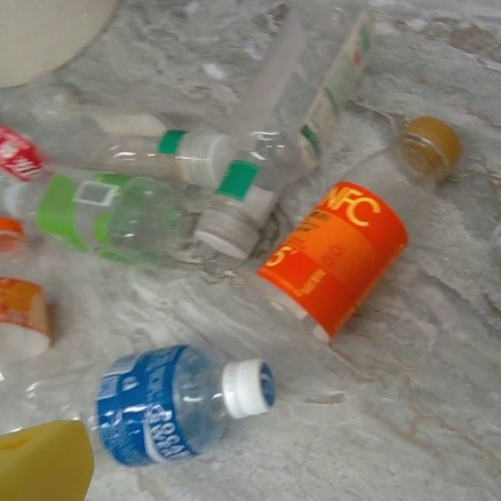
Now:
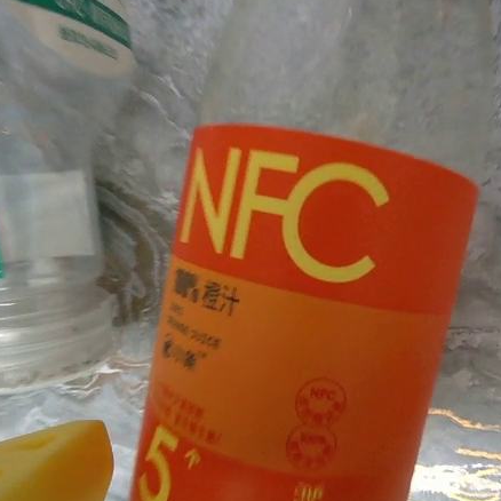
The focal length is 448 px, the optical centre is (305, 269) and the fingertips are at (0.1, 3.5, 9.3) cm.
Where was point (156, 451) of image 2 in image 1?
[280, 252]
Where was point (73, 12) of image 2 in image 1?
[312, 142]
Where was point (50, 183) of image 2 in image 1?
[262, 192]
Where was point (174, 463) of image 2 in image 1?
[286, 253]
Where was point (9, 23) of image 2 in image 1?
[293, 136]
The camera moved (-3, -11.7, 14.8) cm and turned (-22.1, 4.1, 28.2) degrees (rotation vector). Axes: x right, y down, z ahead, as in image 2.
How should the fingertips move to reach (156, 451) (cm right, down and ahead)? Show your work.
Match in image 1: (280, 252)
Lens distortion: small
Without the rotation = (280, 252) rotated by (22.1, -4.1, -28.2) degrees = (195, 98)
Parallax in y = 98 - 451 = -353 px
Pixels from centre = 98 - 269 = -171 px
Depth = (focal length · move down - pixels from centre · move ahead) / parallax = (448 · (-11.7) - (-171) · 14.8) / (-353) = (-5241.6 - (-2530.8)) / (-353) = -2710.8 / (-353) = 7.7 cm
Right of the camera = (x - centre x) · depth / focal length = (156 - 305) · 7.7 / 448 = -2.6 cm
Down from the camera = (y - centre y) · depth / focal length = (451 - 269) · 7.7 / 448 = 3.1 cm
From the fingertips = (right, down, depth) - fingertips = (-2.6, 3.1, 7.7) - (0.1, 3.5, 9.3) = (-2.7, -0.4, -1.6) cm
Would the fingertips close on that exact spot? maybe
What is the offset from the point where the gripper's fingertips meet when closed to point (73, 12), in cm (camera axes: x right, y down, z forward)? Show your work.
Match in image 1: (312, 142)
Lens distortion: small
Without the rotation = (312, 142) rotated by (22.1, -4.1, -28.2) degrees = (156, -49)
Parallax in x = 156 - 73 = 83 px
Pixels from centre = 156 - 305 = -149 px
Depth = (focal length · move right - pixels from centre · move ahead) / parallax = (448 · (-3) - (-149) · 14.8) / 83 = (-1344 - (-2205.2)) / 83 = 861.2 / 83 = 10.4 cm
Right of the camera = (x - centre x) · depth / focal length = (73 - 305) · 10.4 / 448 = -5.4 cm
Down from the camera = (y - centre y) · depth / focal length = (12 - 269) · 10.4 / 448 = -6.0 cm
From the fingertips = (right, down, depth) - fingertips = (-5.4, -6.0, 10.4) - (0.1, 3.5, 9.3) = (-5.5, -9.5, 1.1) cm
Would the fingertips close on that exact spot? no
